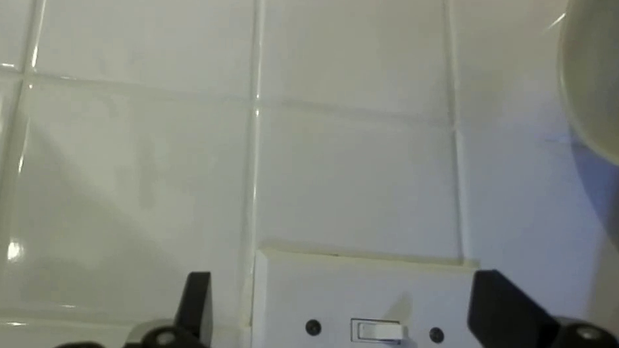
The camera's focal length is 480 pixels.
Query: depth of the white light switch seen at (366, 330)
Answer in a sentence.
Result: From the lens, the white light switch seen at (366, 330) is about 222 mm away.
